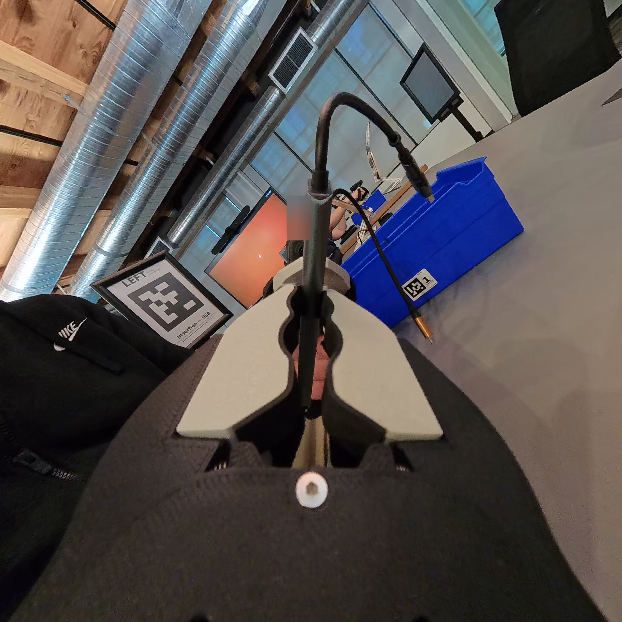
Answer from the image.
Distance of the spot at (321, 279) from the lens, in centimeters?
11.9

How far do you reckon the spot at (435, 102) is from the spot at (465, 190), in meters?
1.668

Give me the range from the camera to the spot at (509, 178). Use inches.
18.9

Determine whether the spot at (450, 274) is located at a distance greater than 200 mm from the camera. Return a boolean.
True

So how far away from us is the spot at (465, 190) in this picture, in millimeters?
302

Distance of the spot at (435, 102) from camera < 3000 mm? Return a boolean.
True

